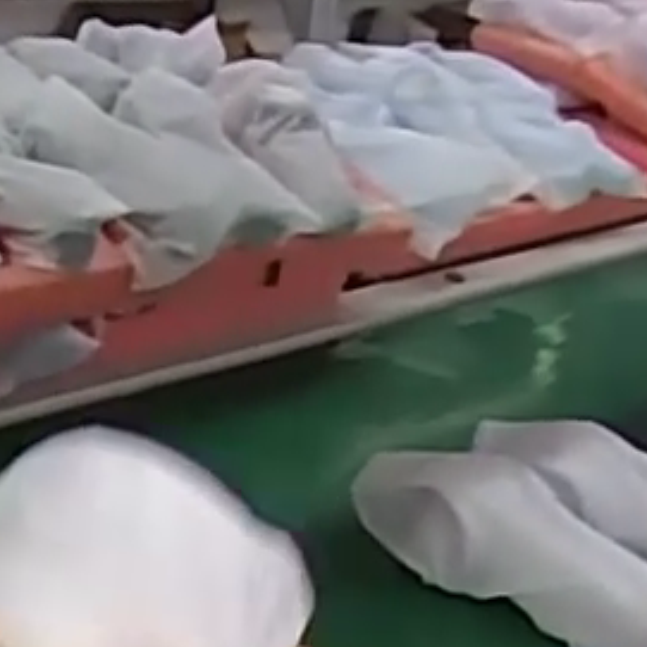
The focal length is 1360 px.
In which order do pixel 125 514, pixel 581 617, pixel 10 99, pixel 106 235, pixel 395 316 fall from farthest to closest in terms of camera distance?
1. pixel 395 316
2. pixel 10 99
3. pixel 106 235
4. pixel 581 617
5. pixel 125 514

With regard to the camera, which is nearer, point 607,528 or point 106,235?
point 607,528

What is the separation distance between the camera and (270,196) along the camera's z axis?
0.860 metres

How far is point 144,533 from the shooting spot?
25.3 cm

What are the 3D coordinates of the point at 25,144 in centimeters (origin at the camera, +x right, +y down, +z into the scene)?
(-18.7, -11.2, 84.9)

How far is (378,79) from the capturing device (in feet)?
3.915

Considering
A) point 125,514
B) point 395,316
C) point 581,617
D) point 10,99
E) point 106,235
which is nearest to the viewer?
point 125,514

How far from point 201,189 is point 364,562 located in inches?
10.52

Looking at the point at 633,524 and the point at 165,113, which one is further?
the point at 165,113

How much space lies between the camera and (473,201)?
1063 millimetres

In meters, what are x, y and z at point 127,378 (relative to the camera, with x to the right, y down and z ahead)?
(-0.121, 0.034, 0.834)

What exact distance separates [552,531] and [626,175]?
561mm

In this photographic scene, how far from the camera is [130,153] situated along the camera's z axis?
33.22 inches

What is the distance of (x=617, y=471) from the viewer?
72.4cm

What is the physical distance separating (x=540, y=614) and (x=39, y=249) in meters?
0.336

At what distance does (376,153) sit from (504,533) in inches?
18.32

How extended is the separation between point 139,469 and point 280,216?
597 millimetres

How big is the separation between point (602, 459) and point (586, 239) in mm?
451

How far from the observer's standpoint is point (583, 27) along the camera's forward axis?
134.5 centimetres

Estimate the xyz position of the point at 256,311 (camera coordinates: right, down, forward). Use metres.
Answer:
(-0.045, -0.008, 0.902)

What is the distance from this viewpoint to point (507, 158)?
1.096 m

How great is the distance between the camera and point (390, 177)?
41.78 inches

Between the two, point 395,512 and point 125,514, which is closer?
point 125,514
